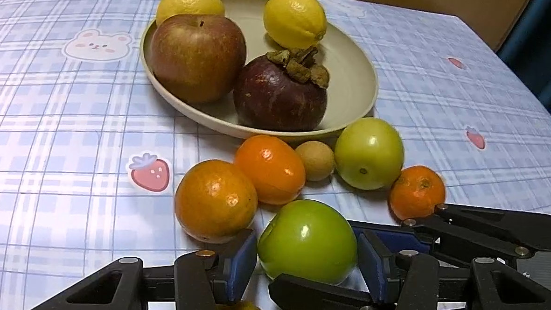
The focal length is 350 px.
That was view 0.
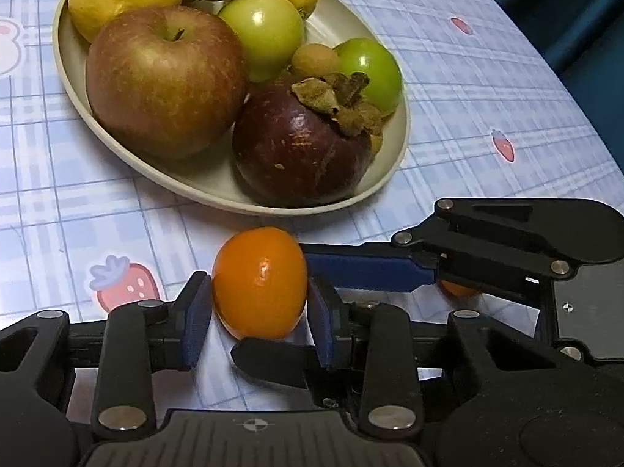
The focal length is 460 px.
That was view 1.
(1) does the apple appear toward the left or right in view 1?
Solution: left
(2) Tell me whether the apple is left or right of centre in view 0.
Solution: right
